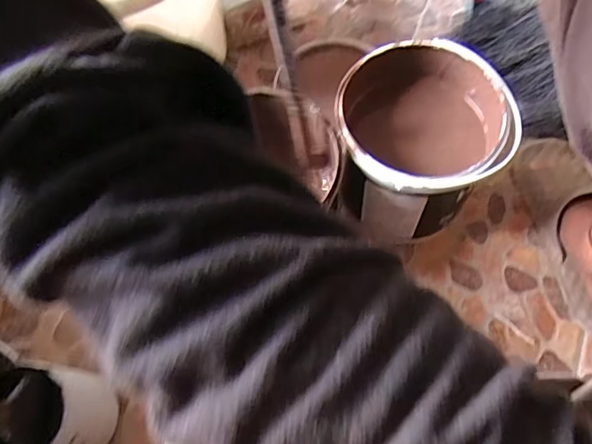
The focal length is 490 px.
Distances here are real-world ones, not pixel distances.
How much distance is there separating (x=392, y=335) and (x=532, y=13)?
743 millimetres

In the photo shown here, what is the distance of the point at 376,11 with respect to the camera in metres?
0.834

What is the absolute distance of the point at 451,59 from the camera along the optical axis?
0.557 metres

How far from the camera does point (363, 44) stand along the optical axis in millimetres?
779

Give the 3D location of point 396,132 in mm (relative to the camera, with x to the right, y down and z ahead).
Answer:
(119, -106, 577)

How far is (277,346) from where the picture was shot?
0.106 metres

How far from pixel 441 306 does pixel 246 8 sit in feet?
2.383

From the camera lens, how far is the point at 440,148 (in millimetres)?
582

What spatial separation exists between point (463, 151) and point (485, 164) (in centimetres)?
10.7

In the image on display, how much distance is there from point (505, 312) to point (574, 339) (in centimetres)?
8.6

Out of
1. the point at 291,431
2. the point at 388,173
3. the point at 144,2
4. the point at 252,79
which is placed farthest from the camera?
the point at 252,79

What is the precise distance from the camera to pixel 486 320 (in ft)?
1.999

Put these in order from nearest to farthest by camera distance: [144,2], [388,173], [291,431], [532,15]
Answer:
[291,431]
[388,173]
[144,2]
[532,15]

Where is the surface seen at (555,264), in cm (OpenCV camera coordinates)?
(33.2, 5.4, 62.5)

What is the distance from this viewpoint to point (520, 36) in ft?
2.306

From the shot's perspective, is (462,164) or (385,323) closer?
(385,323)

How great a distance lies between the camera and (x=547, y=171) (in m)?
0.657

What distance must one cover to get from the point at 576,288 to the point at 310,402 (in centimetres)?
60.9

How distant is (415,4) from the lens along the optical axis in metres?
0.845

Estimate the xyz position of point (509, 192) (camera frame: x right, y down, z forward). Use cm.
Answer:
(30.2, -4.2, 68.9)

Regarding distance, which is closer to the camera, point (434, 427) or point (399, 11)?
point (434, 427)

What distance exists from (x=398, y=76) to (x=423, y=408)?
53.2cm

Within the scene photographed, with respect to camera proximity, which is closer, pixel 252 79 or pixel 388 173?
pixel 388 173
